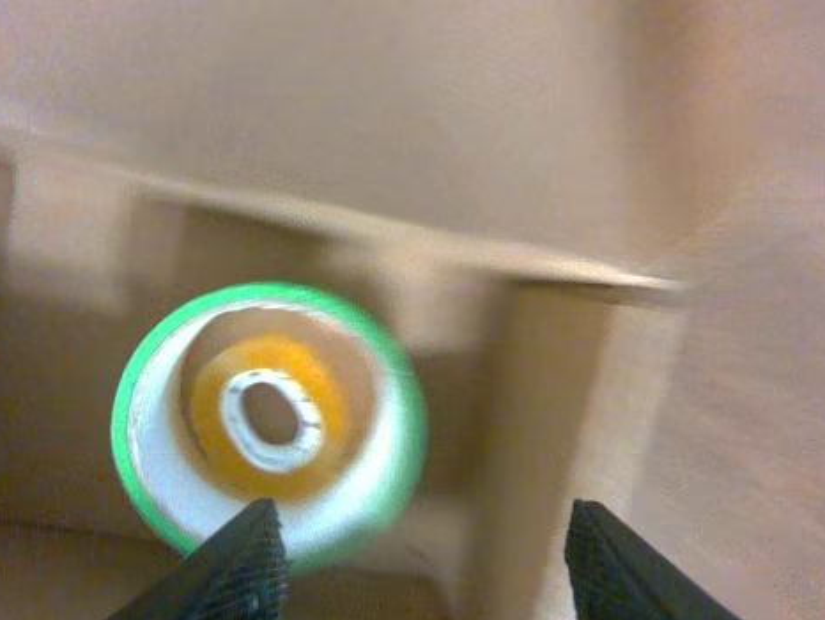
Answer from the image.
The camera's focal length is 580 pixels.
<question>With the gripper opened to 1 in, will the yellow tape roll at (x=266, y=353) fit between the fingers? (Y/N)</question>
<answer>N</answer>
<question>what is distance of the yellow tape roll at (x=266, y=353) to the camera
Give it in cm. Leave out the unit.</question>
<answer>21.7</answer>
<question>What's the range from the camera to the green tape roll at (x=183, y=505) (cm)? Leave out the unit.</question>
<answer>18.1</answer>
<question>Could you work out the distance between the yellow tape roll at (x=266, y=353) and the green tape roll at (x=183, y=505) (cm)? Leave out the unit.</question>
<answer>6.1</answer>
